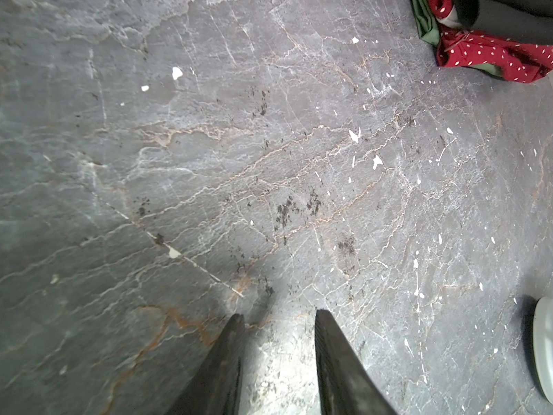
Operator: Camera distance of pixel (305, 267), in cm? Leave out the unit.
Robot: 12.4
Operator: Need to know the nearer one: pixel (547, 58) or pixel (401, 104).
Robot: pixel (401, 104)
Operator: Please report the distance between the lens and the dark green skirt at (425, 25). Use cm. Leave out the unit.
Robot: 21.2
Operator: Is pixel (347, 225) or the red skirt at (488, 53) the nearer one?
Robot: pixel (347, 225)
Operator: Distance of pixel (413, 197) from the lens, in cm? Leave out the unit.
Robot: 17.3
